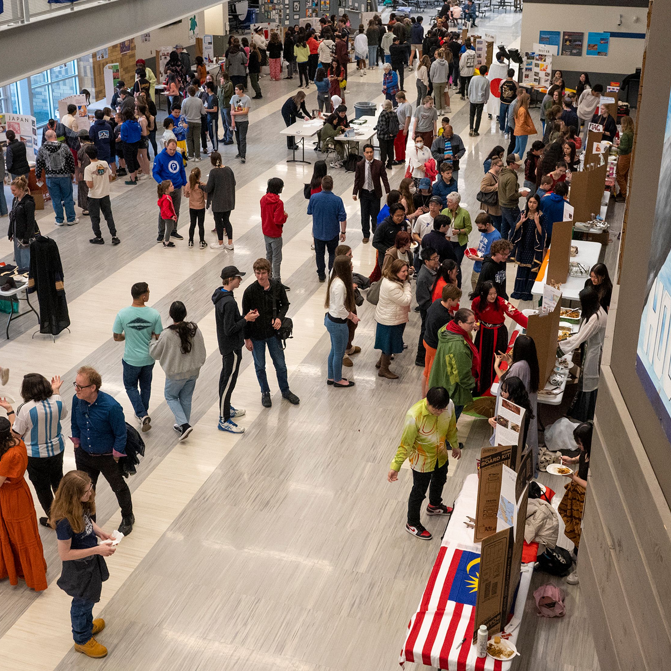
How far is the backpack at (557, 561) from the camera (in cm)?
671.5
